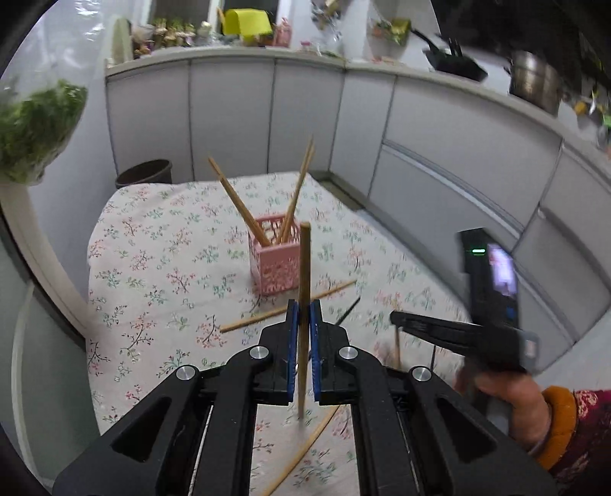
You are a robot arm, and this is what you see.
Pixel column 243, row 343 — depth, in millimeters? Close to 286 mm.
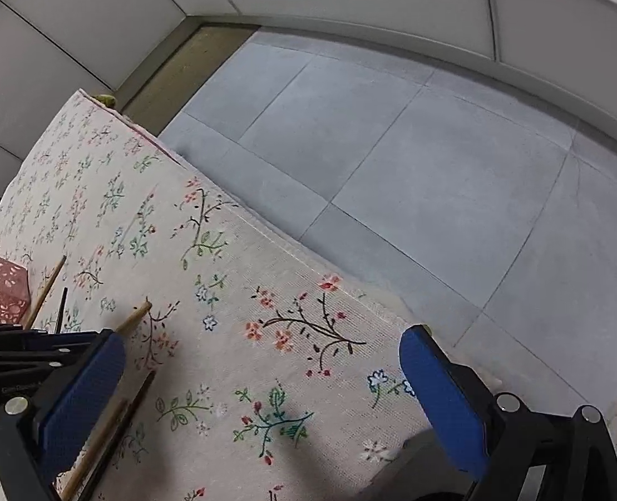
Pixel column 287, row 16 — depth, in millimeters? Close to 676 mm.
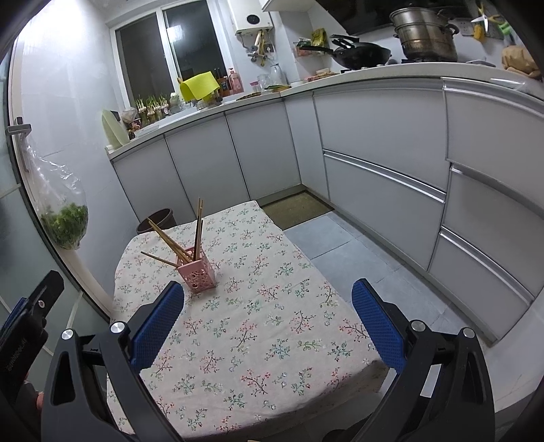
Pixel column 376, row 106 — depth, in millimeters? Close to 553 mm.
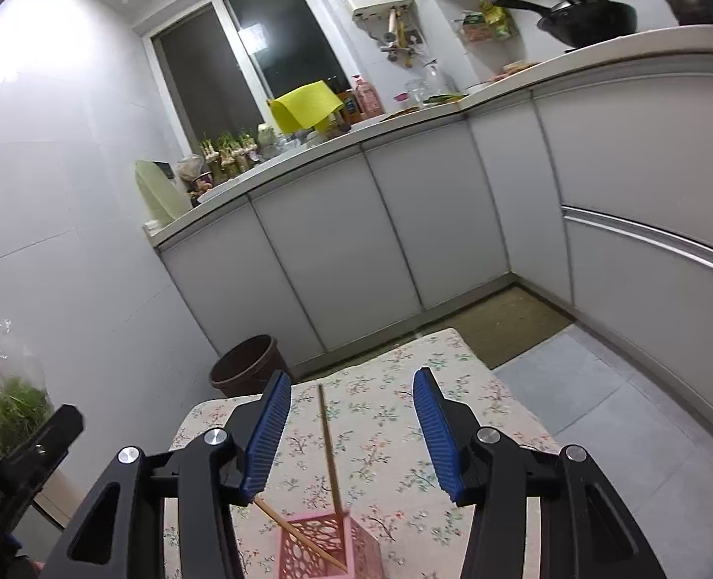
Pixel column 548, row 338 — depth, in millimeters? Close to 820 mm.
